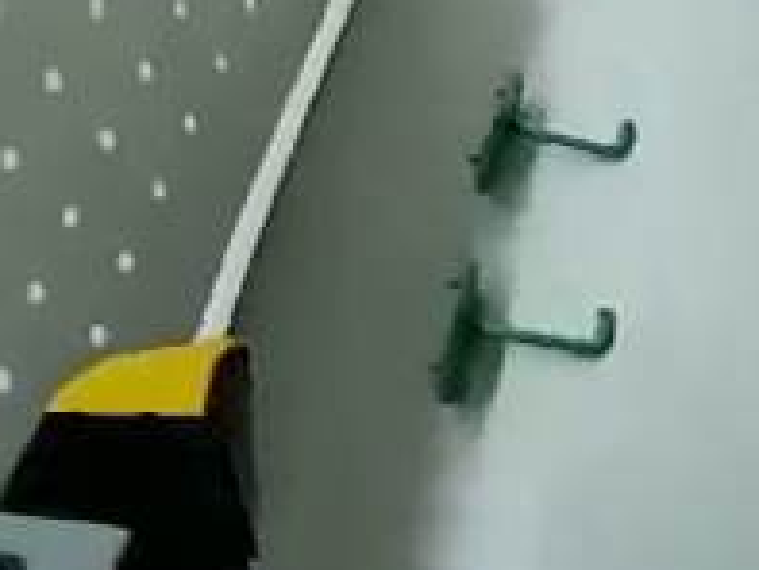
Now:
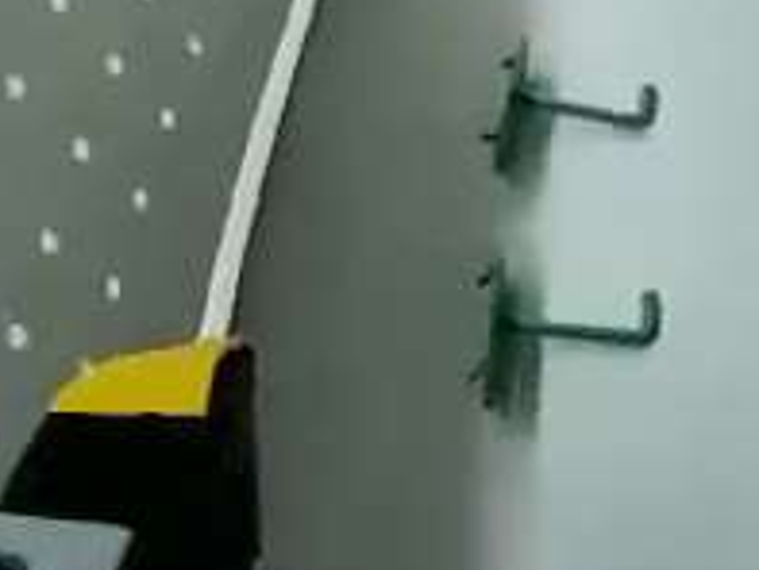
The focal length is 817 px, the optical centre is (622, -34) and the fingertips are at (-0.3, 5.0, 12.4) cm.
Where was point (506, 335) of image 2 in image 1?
[470, 337]
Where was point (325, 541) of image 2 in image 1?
[301, 537]
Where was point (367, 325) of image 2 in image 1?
[351, 322]
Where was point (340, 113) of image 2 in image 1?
[351, 136]
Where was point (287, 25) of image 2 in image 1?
[310, 49]
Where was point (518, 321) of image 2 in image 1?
[483, 327]
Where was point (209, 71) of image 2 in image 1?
[234, 84]
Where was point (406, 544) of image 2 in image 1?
[361, 524]
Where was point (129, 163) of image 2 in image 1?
[150, 162]
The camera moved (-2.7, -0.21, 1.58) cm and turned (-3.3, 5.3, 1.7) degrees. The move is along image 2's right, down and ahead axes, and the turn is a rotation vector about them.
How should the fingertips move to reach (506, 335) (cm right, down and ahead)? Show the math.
In image 1: (470, 337)
Lens distortion: large, but it mostly cancels out here
Without the rotation = (470, 337) rotated by (3.3, -5.3, -1.7) degrees = (405, 294)
Shift in x = 405 - 506 = -101 px
Pixels from centre = 405 - 622 = -217 px
Depth = (focal length × move right - pixels from centre × move ahead) / shift = (817 × (-2.7) - (-217) × 1.58) / (-101) = (-2205.9 - (-342.86)) / (-101) = -1863.04 / (-101) = 18.4 cm
Right of the camera ≈ -2.9 cm
Down from the camera ≈ 9.1 cm
Offset = (right, down, depth) - fingertips = (-2.9, 9.1, 18.4) - (-0.3, 5.0, 12.4) = (-2.6, 4.1, 6.0) cm
Would the fingertips close on that exact spot? no
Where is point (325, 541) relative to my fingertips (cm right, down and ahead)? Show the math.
In image 1: (301, 537)
Lens distortion: too large to triangulate
Depth ≈ 16.1 cm
Right of the camera ≈ -7.6 cm
Down from the camera ≈ 14.8 cm
Offset = (right, down, depth) - fingertips = (-7.6, 14.8, 16.1) - (-0.3, 5.0, 12.4) = (-7.3, 9.8, 3.7) cm
Would the fingertips close on that exact spot? no
